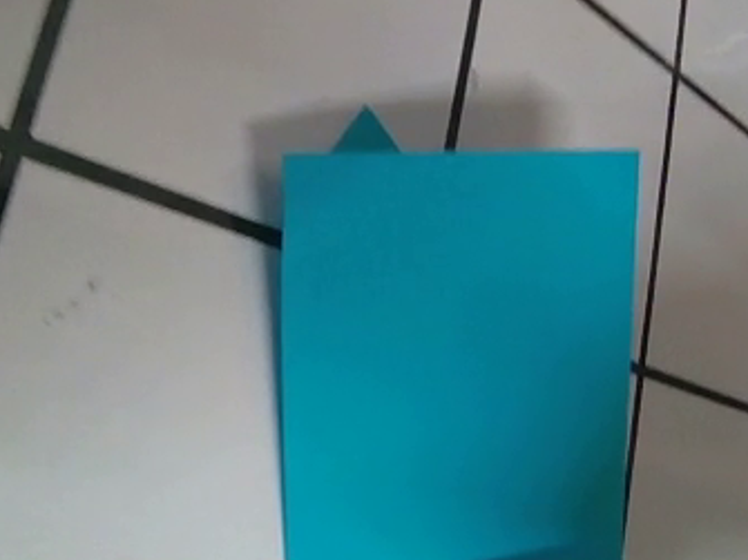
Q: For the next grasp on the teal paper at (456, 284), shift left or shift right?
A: Easy: right.
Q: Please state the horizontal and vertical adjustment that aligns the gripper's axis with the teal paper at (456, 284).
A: Go 1.6 cm right and 2.9 cm down.
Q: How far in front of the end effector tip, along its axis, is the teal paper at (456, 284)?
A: 9.6 cm ahead.
